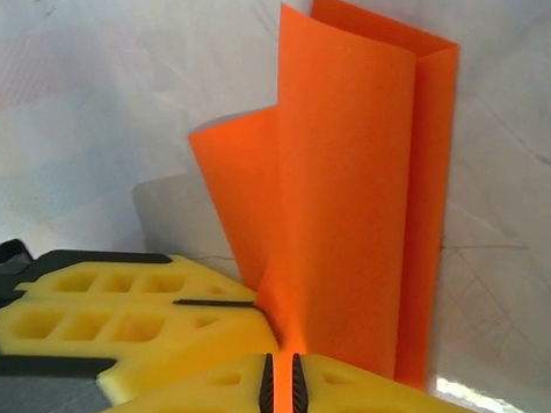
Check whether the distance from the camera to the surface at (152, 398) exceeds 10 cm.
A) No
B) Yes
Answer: A
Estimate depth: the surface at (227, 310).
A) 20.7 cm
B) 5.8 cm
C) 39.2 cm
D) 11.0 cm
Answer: D
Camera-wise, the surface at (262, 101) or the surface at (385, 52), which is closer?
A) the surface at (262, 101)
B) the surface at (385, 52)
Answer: B
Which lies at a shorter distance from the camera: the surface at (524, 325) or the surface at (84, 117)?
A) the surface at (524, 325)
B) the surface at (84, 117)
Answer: A
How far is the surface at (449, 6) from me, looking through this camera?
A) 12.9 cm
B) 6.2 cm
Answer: B
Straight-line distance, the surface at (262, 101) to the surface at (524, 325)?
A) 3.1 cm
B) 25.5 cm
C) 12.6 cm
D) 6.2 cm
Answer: D
